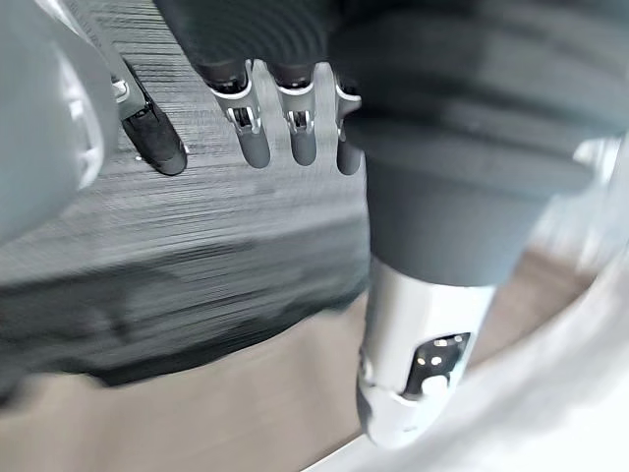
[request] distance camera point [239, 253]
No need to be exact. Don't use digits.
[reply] Seventy-six centimetres.
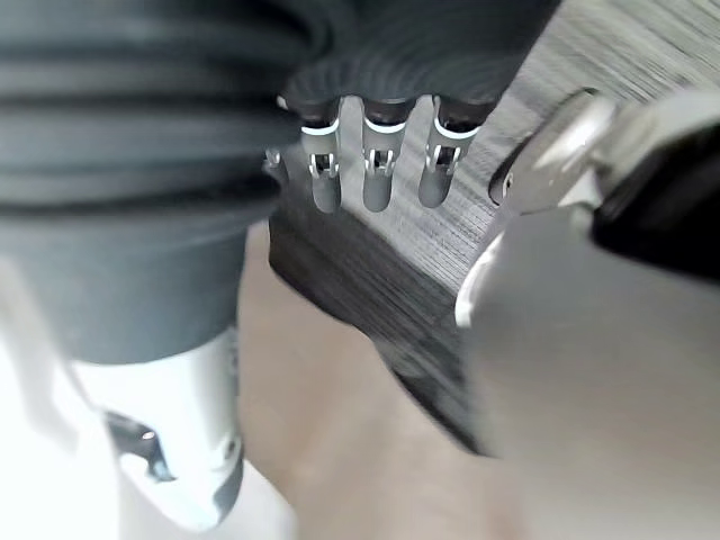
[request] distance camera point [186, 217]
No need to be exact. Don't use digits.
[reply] Five centimetres.
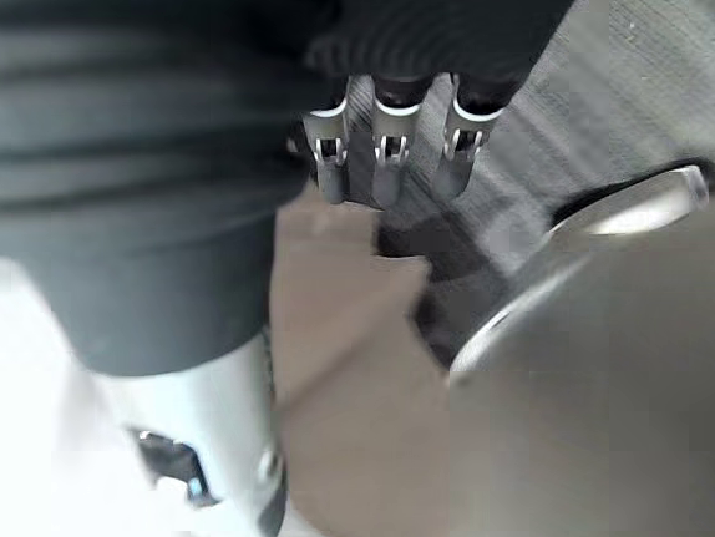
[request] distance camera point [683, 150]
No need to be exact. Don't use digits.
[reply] Forty-seven centimetres.
